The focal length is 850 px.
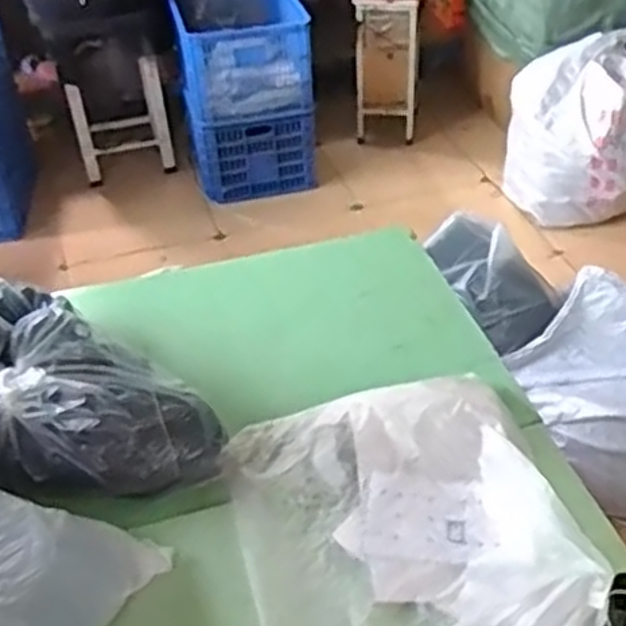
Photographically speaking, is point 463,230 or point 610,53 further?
point 610,53

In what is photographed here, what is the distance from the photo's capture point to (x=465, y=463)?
1031 mm

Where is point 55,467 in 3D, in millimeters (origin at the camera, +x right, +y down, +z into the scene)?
(-297, 180, 997)

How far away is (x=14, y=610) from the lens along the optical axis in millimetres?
784

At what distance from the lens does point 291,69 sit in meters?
2.876

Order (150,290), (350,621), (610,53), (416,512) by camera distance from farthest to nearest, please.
(610,53), (150,290), (416,512), (350,621)

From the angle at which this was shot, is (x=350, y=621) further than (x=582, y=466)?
No

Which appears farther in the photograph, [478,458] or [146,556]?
[478,458]

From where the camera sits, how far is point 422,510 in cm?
99.4

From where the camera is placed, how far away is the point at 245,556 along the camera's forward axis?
38.54 inches

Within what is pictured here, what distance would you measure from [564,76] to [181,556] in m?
2.167

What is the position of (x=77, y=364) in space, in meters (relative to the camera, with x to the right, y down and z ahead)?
(-0.277, 0.061, 1.023)

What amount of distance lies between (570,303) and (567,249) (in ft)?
2.883

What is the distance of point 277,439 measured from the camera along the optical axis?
108.9 cm

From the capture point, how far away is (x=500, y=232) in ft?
6.509

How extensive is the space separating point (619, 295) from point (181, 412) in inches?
50.08

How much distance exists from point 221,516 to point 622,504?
1.161 metres

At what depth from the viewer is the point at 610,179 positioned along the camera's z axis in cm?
262.4

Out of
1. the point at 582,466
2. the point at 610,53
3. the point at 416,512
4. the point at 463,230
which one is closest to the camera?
the point at 416,512

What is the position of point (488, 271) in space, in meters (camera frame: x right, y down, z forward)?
(0.415, -0.099, 1.989)

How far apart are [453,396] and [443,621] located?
30.8 centimetres

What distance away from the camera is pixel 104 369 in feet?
3.394

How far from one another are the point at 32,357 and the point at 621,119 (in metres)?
2.072
